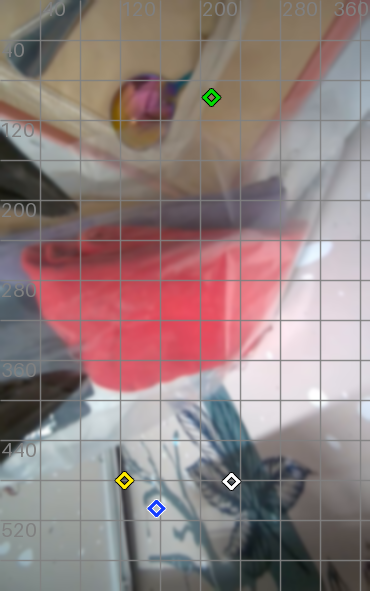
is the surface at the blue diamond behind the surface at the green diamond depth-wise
yes
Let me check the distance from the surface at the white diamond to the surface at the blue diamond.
Around 36.8 cm, point to point.
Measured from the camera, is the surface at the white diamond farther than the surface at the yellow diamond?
no
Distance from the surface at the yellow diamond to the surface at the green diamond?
Somewhere around 105.0 cm.
